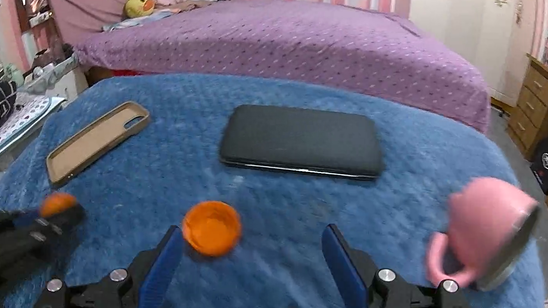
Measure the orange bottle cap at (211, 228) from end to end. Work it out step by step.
True size: about 4.0 cm
Opposite edges: (193, 247), (232, 207)
Apparent size = sqrt((232 - 193)^2 + (247 - 207)^2) = 56 px
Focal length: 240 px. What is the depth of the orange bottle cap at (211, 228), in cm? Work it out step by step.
Depth = focal length * true size / apparent size = 240 * 4.0 / 56 = 17.1 cm
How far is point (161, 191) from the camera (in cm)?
19.8
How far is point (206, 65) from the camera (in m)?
0.883
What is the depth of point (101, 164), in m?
0.225
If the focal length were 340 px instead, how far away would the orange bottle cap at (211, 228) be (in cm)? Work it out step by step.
Depth = focal length * true size / apparent size = 340 * 4.0 / 56 = 24.3 cm
